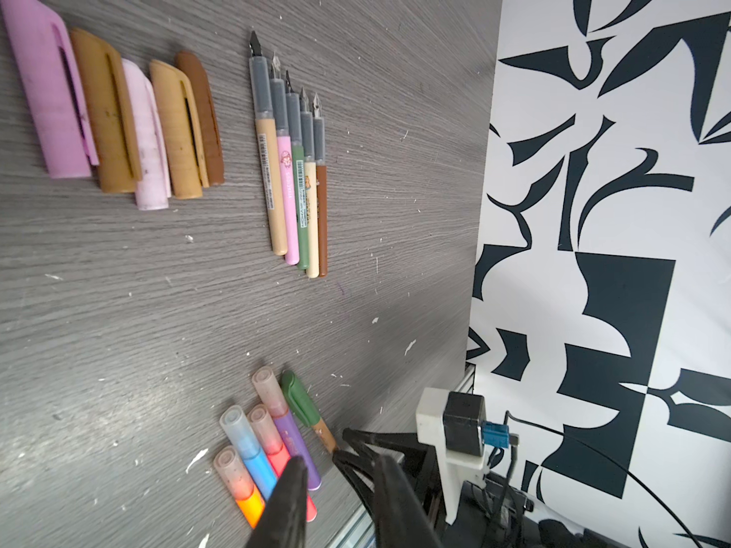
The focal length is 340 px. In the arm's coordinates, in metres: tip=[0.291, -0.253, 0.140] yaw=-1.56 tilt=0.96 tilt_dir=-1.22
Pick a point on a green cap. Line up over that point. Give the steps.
Green cap: at (302, 406)
Spot straight below the gripper: (129, 364)
Gap right in the image: about 0.115 m
Gap up in the image: about -0.070 m
Image right, in the arm's axes = (cos(yaw), sin(yaw)) = (cos(-1.56), sin(-1.56)) = (0.011, -1.000)
Image up, in the arm's axes = (-sin(yaw), cos(yaw)) = (1.000, 0.011)
Move = gap right * image right + gap up * image up = 0.115 * (0.011, -1.000) + (-0.070) * (1.000, 0.011) = (-0.069, -0.116) m
Goal = tip + move = (0.291, -0.253) + (-0.069, -0.116) = (0.222, -0.369) m
Distance to move = sqrt((-0.069)^2 + (-0.116)^2) = 0.135 m
Lined up to begin with (within 0.02 m)? 0.135 >= 0.02, so no
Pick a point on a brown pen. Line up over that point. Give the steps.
Brown pen: at (318, 119)
Spot straight below the gripper: (129, 364)
Gap right in the image: about 0.133 m
Gap up in the image: about 0.134 m
Image right, in the arm's axes = (cos(yaw), sin(yaw)) = (cos(-1.56), sin(-1.56)) = (0.011, -1.000)
Image up, in the arm's axes = (-sin(yaw), cos(yaw)) = (1.000, 0.011)
Move = gap right * image right + gap up * image up = 0.133 * (0.011, -1.000) + 0.134 * (1.000, 0.011) = (0.135, -0.132) m
Goal = tip + move = (0.291, -0.253) + (0.135, -0.132) = (0.426, -0.385) m
Distance to move = sqrt(0.135^2 + (-0.132)^2) = 0.189 m
Lined up to begin with (within 0.02 m)? 0.189 >= 0.02, so no
